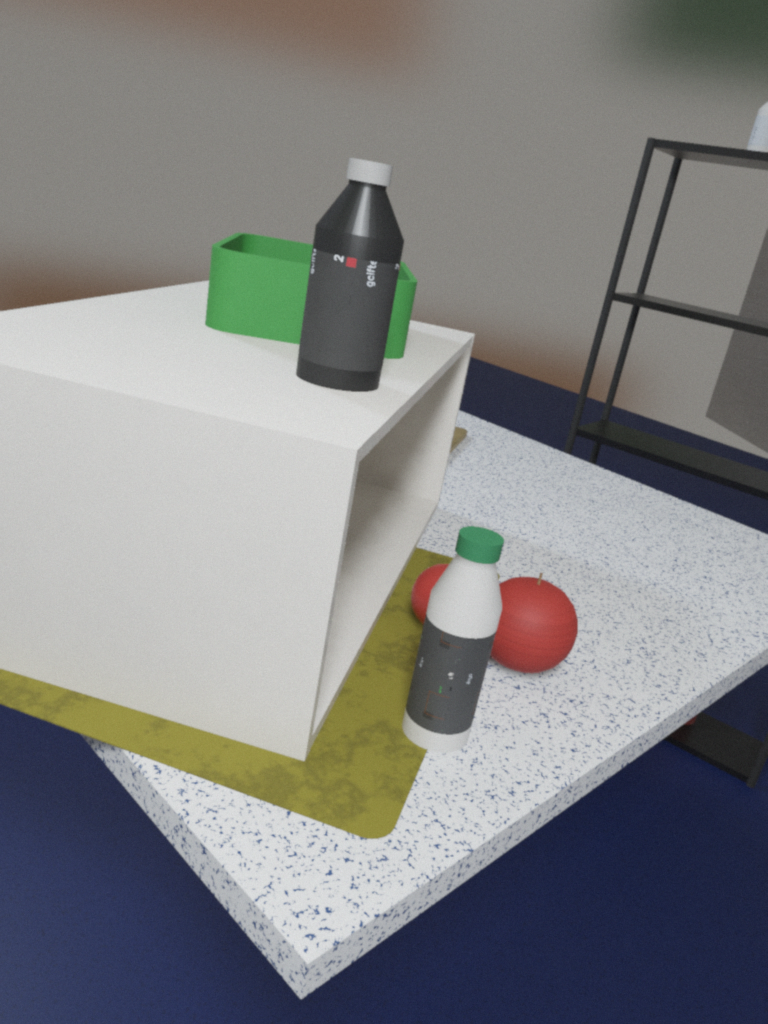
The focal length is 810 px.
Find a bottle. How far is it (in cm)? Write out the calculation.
Location: (351, 284)
Edge pixels: (334, 388), (371, 161)
Size in the image = √((371 − 334)² + (388 − 161)²) = 230 px
Real size ≈ 15.0 cm
Depth = focal length × real size ÷ size in the image = 810 × 15.0 ÷ 230 = 52.8 cm
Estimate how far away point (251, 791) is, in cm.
49.6
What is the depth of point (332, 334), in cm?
55.9
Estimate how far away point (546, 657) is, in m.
0.647
